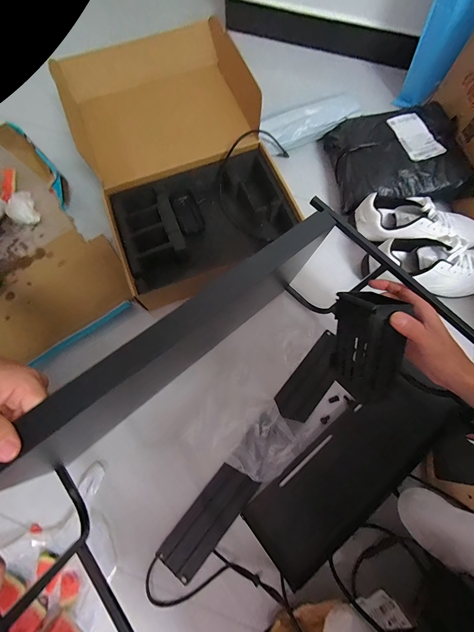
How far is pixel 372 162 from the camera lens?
0.591m

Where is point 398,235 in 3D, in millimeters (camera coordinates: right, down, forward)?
(321, -160, 544)

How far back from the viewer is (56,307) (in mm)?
573

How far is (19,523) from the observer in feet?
1.553

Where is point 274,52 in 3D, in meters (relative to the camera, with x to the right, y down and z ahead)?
(0.108, -0.765, 0.797)

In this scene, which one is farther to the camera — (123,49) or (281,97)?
(281,97)

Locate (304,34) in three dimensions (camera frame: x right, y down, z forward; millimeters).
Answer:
(191, -798, 778)

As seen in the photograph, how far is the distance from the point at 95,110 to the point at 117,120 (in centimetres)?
5.2

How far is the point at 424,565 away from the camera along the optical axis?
397mm

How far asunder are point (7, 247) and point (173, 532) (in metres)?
0.685

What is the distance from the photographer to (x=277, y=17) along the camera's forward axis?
30.26 inches

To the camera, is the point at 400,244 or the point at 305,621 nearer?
the point at 305,621

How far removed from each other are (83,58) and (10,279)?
0.525 m

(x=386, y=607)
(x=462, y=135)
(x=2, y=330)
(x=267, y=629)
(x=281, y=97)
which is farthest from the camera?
(x=281, y=97)

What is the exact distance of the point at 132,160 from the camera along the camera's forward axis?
0.615 m

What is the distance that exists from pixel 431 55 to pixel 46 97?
3.059 ft

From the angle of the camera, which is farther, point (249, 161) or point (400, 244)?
point (249, 161)

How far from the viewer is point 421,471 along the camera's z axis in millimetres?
478

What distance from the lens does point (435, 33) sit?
2.026ft

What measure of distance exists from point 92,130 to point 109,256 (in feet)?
0.965

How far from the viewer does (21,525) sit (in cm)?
47.5

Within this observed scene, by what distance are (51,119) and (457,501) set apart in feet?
3.908

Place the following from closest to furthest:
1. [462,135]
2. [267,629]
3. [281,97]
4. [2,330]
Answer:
1. [267,629]
2. [2,330]
3. [462,135]
4. [281,97]
